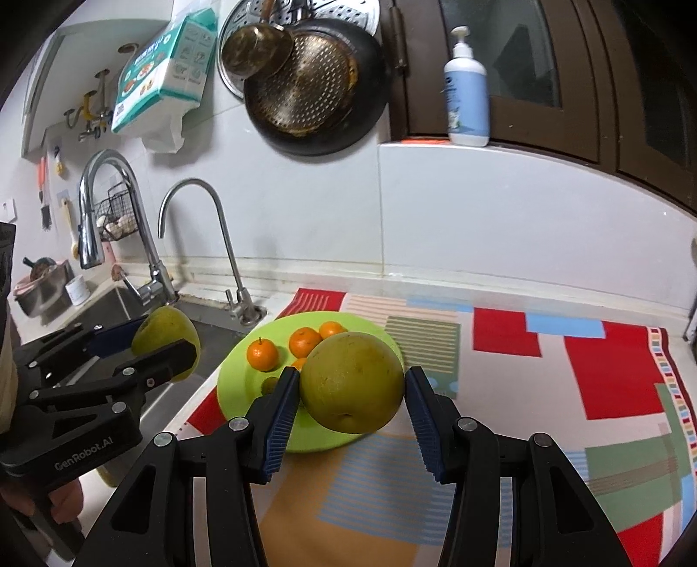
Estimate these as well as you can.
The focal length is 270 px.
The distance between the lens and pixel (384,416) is 10.2 centimetres.
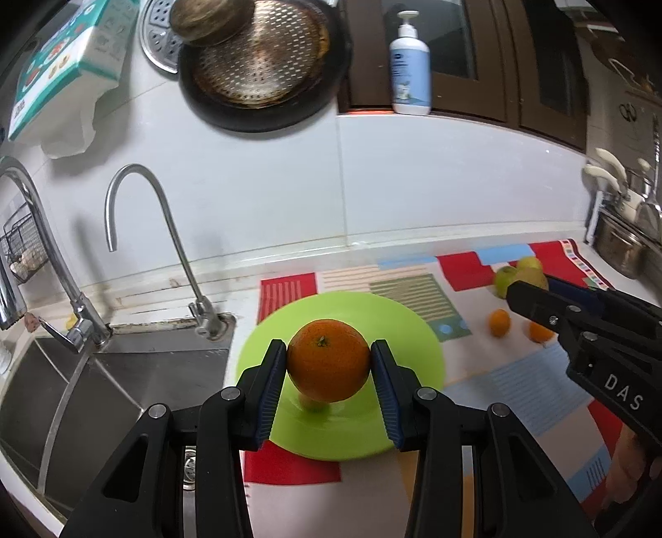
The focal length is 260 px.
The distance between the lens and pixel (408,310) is 30.2 centimetres.
